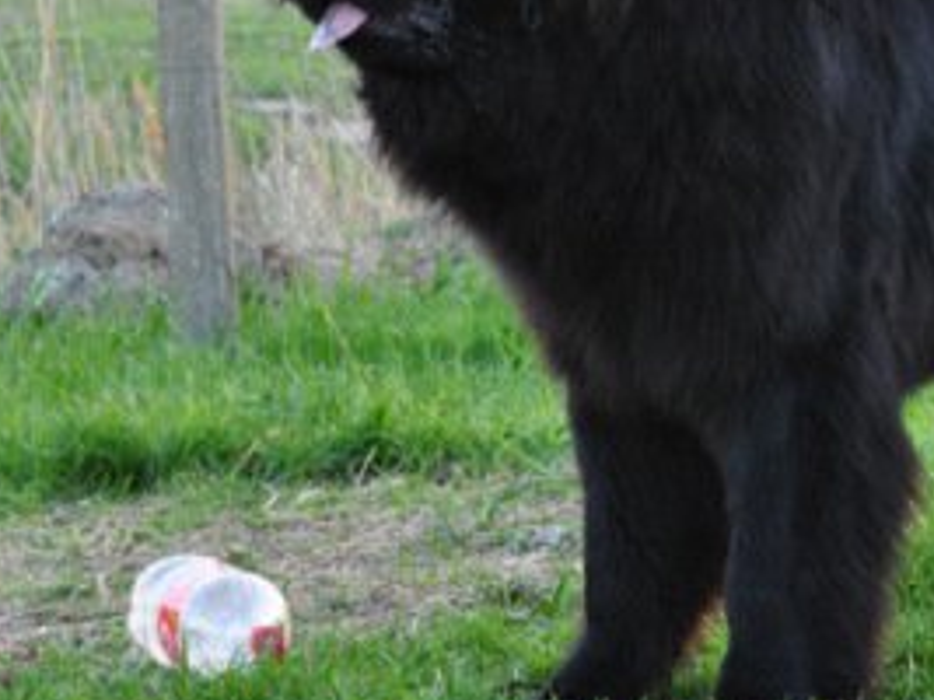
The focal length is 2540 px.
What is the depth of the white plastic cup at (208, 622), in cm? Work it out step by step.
Edges: (125, 618), (292, 619)
True size: about 29.9 cm
Size in the image = sqrt((292 - 125)^2 + (619 - 618)^2) = 167 px
Distance from the camera = focal length * true size / size in the image = 2540 * 29.9 / 167 = 454.8 cm
